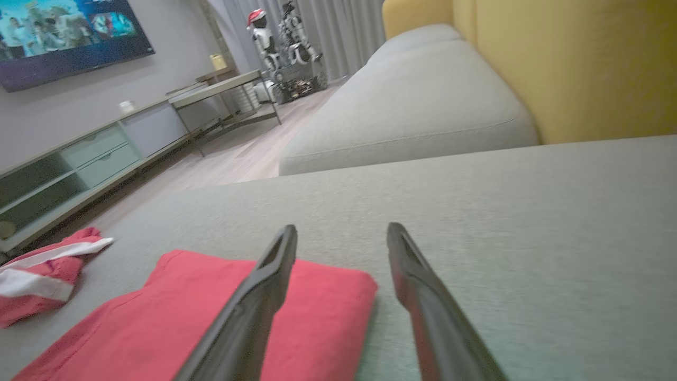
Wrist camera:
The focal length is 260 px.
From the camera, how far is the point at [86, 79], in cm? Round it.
194 cm
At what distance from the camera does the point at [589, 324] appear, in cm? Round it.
13 cm
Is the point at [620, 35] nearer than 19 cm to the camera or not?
nope
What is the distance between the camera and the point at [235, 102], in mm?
3087 mm
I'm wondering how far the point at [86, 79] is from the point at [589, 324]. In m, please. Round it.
2.98 m
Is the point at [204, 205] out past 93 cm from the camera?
nope
